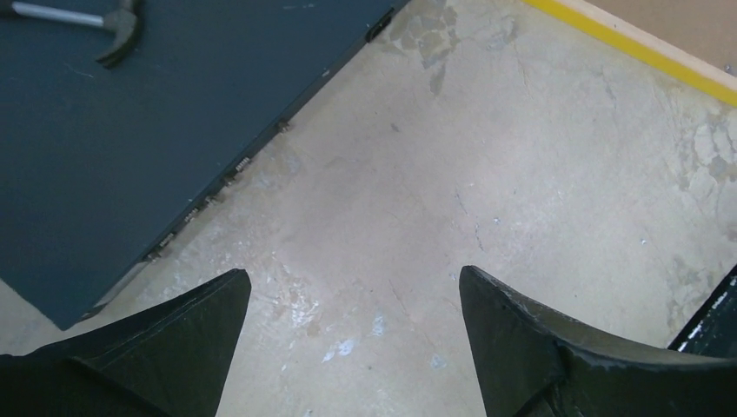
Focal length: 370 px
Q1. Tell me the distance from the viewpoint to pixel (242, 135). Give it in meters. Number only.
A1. 0.308

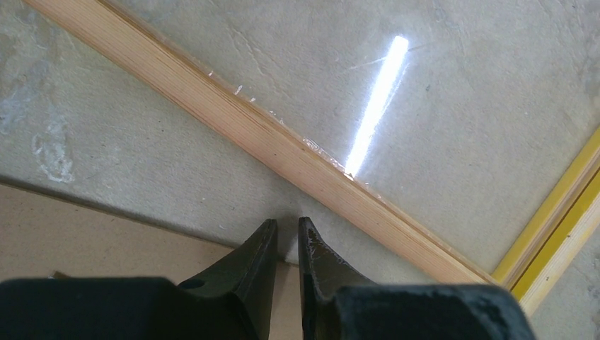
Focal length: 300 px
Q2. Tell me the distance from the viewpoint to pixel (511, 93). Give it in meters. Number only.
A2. 0.167

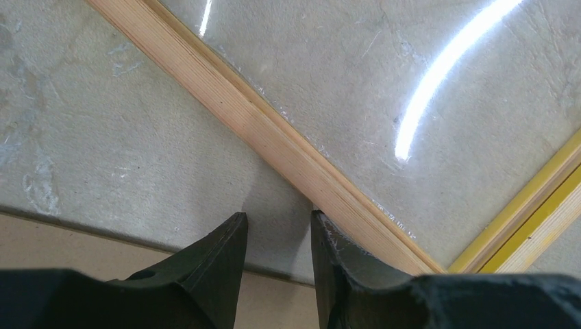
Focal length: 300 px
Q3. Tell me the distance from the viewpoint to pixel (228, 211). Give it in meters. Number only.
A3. 0.150

